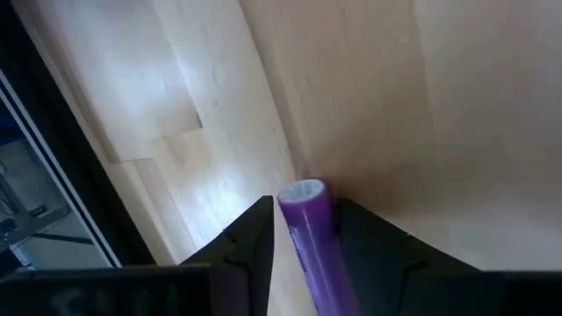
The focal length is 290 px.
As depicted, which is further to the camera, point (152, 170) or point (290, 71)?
point (152, 170)

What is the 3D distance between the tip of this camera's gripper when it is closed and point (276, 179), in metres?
0.02

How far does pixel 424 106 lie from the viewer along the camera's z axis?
0.07 m

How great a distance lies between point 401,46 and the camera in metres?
0.06

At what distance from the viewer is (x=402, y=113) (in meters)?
0.07

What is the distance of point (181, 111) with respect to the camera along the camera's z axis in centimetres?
9.7

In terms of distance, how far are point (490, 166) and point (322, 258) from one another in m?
0.05

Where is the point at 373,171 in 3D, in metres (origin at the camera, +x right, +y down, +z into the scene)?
(0.024, 0.003, 0.077)

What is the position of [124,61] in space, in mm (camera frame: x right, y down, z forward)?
(-56, -35, 99)

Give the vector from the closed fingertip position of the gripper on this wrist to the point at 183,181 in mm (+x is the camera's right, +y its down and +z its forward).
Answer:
(-50, -11, 5)

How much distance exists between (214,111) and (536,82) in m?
0.08

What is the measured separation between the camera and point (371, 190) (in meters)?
0.08

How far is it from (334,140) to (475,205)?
0.126ft

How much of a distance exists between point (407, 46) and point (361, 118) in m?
0.02

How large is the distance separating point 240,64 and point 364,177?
47 millimetres

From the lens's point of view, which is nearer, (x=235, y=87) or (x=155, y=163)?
(x=235, y=87)

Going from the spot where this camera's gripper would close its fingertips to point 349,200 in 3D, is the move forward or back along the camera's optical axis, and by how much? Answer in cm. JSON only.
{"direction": "back", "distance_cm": 2.3}

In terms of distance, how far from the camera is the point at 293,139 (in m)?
0.08

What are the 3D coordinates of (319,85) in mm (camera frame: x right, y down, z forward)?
(9, -19, 73)

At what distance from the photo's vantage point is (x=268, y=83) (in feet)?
0.26

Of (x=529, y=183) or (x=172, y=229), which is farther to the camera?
(x=172, y=229)

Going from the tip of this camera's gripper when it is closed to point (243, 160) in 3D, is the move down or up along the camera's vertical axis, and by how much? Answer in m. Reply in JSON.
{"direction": "up", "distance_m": 0.019}

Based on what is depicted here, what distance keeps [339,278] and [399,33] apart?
0.244 ft

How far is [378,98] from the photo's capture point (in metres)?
0.07

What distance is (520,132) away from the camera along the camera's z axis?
5.9 centimetres

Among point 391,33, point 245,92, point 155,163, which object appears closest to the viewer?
point 391,33

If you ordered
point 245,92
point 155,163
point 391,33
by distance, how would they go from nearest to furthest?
point 391,33
point 245,92
point 155,163
